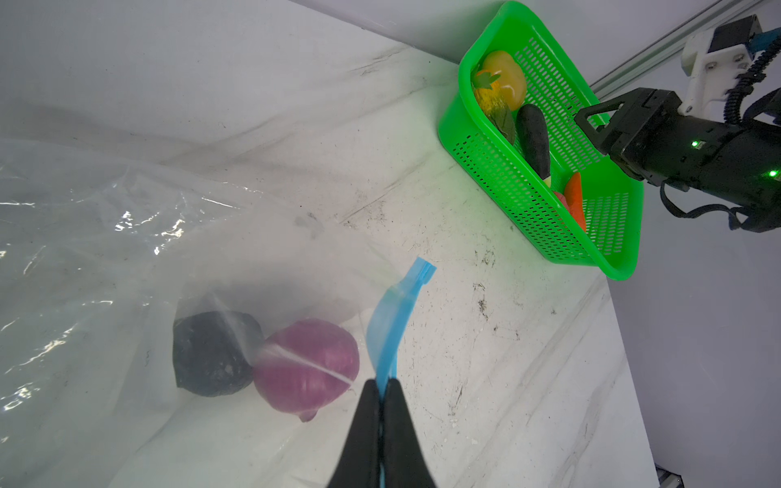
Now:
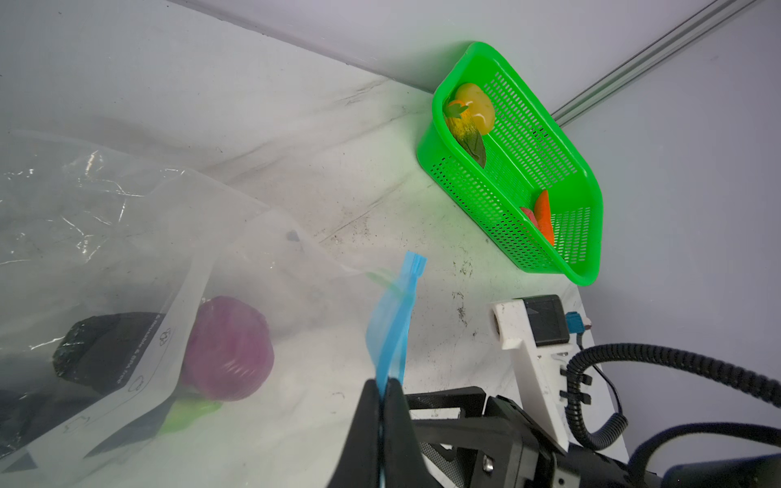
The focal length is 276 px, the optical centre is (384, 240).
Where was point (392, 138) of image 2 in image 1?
[411, 114]
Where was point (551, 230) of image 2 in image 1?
[583, 217]
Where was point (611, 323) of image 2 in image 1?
[642, 319]
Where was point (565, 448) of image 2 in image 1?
moved
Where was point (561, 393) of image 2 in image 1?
moved
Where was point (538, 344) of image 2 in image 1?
moved
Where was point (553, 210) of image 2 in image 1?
[585, 195]
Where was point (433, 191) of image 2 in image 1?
[455, 173]
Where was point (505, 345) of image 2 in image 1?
moved
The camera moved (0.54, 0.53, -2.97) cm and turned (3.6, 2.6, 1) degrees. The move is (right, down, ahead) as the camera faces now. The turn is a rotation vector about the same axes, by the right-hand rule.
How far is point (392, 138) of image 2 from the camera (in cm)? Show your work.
Match in image 1: (411, 114)
Lens distortion: small, but non-square pixels can throw off triangulation
Depth ≈ 43.9 cm
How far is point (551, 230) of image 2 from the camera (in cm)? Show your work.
Match in image 1: (583, 217)
Lens distortion: small
Corrected for the turn = (583, 217) rotated by (-3.6, -2.6, -1) degrees = (564, 232)
Parallax in x = 564 − 551 = 13 px
Pixels from centre = 564 − 384 = 180 px
Depth = (focal length × move right − pixels from centre × move ahead) ÷ parallax = (276 × 0.54 − 180 × (-2.97)) ÷ 13 = (149.04 − (-534.6)) ÷ 13 = 683.64 ÷ 13 = 52.6 cm
